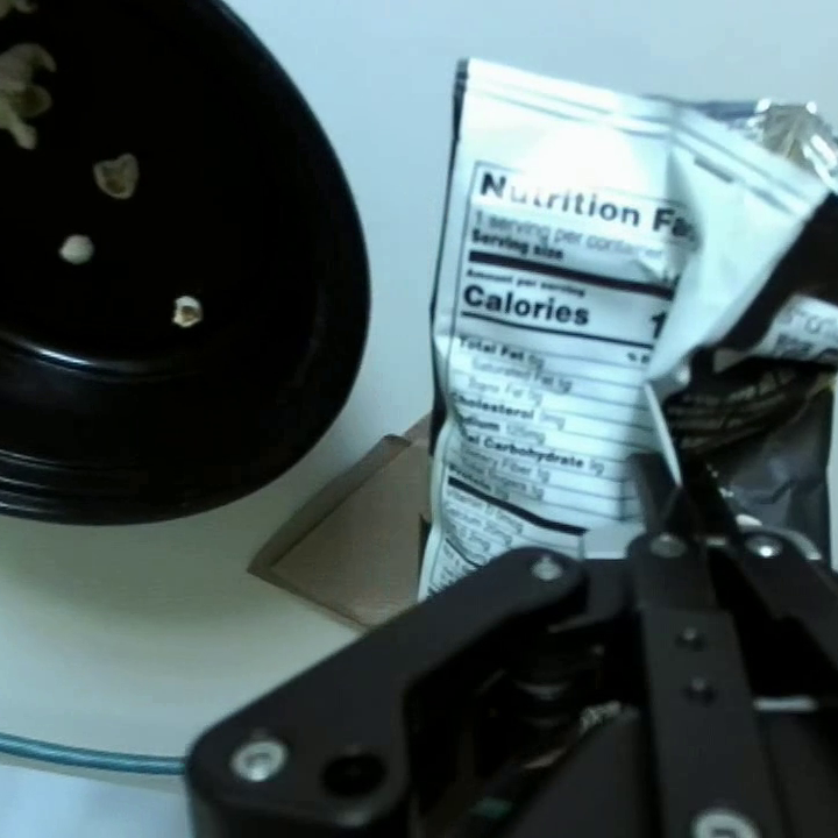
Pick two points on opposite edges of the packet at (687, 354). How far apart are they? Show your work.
Actual size ≈ 7.2 cm
Edges: (432, 326), (835, 371)
Size in pixels = √((835 - 432)² + (371 - 326)²) = 406 px
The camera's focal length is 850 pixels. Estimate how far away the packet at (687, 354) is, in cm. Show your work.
Distance = focal length × actual size / size in pixels = 850 × 7.2 / 406 = 15.1 cm
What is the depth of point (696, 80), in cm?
23.5
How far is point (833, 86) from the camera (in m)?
0.237
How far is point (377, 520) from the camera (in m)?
0.339
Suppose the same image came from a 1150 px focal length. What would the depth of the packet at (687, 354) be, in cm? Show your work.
Distance = focal length × actual size / size in pixels = 1150 × 7.2 / 406 = 20.4 cm
